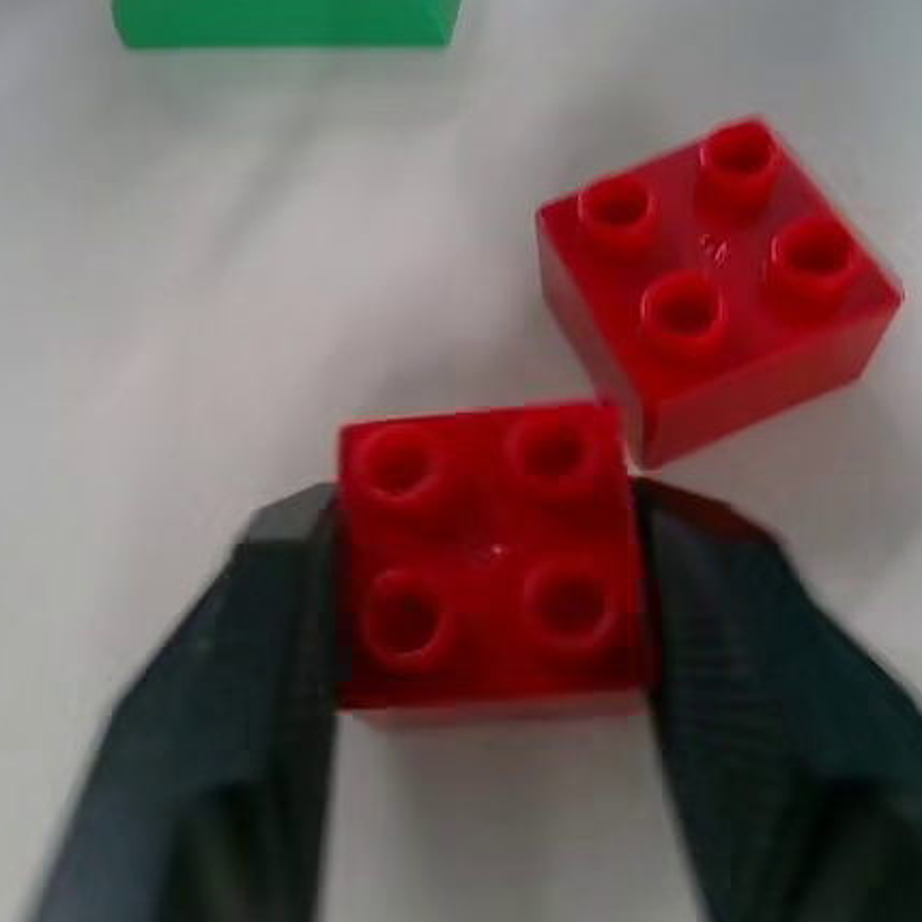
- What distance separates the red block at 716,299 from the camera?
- 9.2 cm.
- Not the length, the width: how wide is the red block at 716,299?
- 3.4 cm.
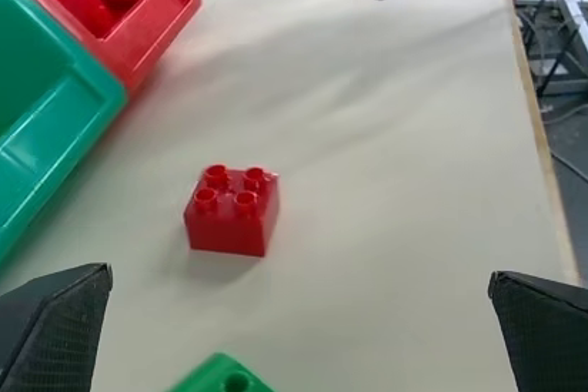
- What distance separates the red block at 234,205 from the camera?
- 20.9 cm.
